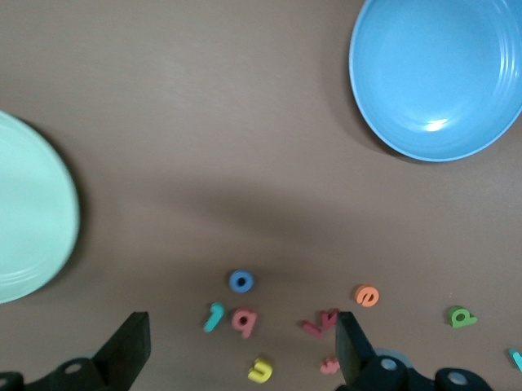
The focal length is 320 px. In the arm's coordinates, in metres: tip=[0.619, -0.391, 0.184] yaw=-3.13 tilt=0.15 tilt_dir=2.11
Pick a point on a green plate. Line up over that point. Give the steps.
Green plate: pixel (24, 220)
Spot straight below the gripper: (240, 218)
Offset right in the picture ≈ -0.218 m
Offset up in the picture ≈ 0.010 m
Picture right, in the arm's axes = (cos(yaw), sin(yaw)) = (cos(-3.13), sin(-3.13)) = (-1.000, -0.012)
Picture up, in the arm's axes = (-sin(yaw), cos(yaw)) = (0.012, -1.000)
Move = offset right × picture right + offset up × picture up = -0.218 × (-1.000, -0.012) + 0.010 × (0.012, -1.000) = (0.218, -0.007) m
Goal = tip + move = (0.619, -0.391) + (0.218, -0.007) = (0.837, -0.398) m
Length of the move = √(0.218² + (-0.007)²) = 0.218 m
Lined up before the move (within 0.02 m)? 0.218 ≥ 0.02, so no
